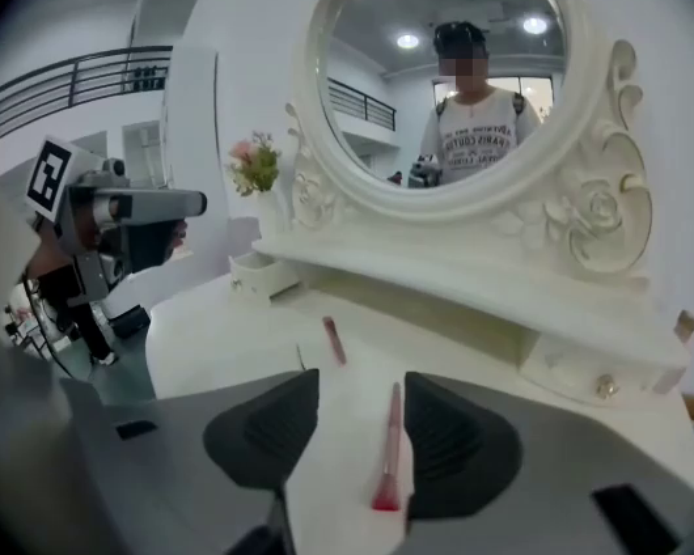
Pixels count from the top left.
[request] Camera-to-skinny pink brush @ <390, 452> range, in millimeters? A rough figure will do. Just the number.
[reply] 132
[request] I'm wondering how far the skinny pink brush @ <390, 452> is from the spot at pixel <447, 388>. Use millimeters. A rough figure will do. Just the number.
[reply] 115
[request] What depth would a depth sensor at the camera report for the spot at pixel <489, 211>, in millimeters? A rough figure will do. Just the number.
[reply] 215
[request] In this picture, how far from the camera is the spot at pixel <304, 164>, in millimeters? A rough figure will do. Just the number.
[reply] 418
[request] How far would I have to move to get from the spot at pixel <365, 224> to the spot at pixel <489, 211> in a straight line, in millimeters? A rough figure will do. Just the number.
[reply] 216
[request] Do you think the spot at pixel <447, 388> or the spot at pixel <482, 338> is closer to the camera?
[reply] spot at pixel <447, 388>
[request] depth from camera for the spot at pixel <365, 224>
Use millimeters. A rough figure will do. Just the number.
[reply] 370
